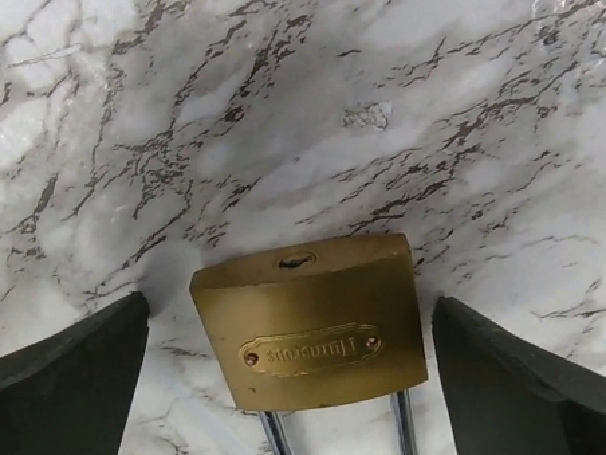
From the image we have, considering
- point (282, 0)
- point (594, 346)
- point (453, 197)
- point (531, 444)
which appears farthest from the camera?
point (594, 346)

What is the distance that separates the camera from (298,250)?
13.9 centimetres

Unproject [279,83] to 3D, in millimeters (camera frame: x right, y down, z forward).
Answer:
(-5, -33, 122)

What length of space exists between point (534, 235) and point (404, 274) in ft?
0.128

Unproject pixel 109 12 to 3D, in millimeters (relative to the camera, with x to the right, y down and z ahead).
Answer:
(-42, -46, 115)

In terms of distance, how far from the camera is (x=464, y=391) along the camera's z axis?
3.86 inches

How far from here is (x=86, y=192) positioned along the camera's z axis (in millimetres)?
136

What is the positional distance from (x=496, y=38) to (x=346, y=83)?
0.113 ft

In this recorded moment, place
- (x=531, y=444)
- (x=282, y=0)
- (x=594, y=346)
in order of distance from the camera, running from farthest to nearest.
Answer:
(x=594, y=346), (x=282, y=0), (x=531, y=444)

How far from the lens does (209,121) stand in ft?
0.414

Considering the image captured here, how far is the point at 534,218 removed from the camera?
0.136 meters

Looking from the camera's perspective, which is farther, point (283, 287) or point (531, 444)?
point (283, 287)

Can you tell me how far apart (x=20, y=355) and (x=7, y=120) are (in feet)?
0.197

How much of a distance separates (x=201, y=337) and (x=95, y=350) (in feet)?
0.190

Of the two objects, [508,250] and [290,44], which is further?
[508,250]

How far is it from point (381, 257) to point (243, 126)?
46mm

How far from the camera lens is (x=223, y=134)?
128mm

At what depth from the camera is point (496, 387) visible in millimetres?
82

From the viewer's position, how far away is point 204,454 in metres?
0.182

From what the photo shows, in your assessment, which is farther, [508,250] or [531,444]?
[508,250]

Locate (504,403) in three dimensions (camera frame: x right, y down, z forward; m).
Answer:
(0.031, 0.027, 0.078)

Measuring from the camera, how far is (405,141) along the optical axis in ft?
0.418

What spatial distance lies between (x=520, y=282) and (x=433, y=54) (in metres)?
0.069
